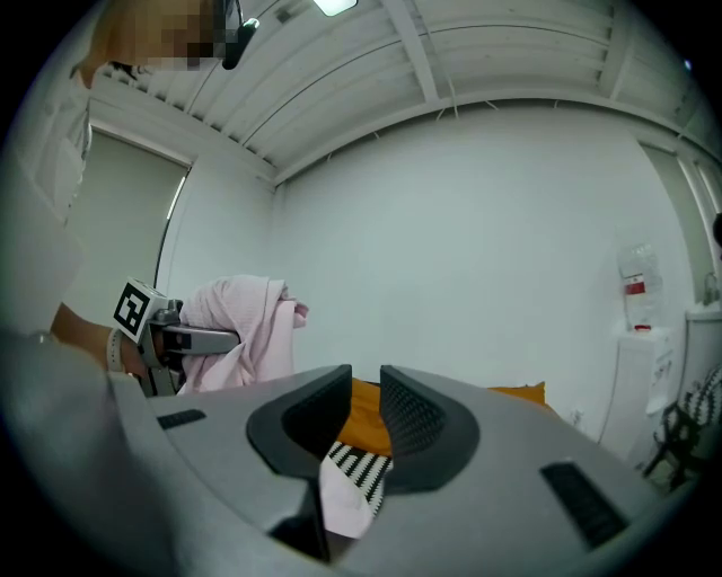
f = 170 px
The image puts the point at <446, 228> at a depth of 946 millimeters.
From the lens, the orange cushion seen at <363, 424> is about 770 millimeters away.
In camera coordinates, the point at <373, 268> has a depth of 1135 millimeters.
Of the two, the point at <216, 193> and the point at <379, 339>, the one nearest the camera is the point at <379, 339>.
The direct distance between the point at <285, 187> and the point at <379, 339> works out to 2030 millimeters.
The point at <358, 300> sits 1154 millimeters from the camera.
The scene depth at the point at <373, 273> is 1129 millimeters.
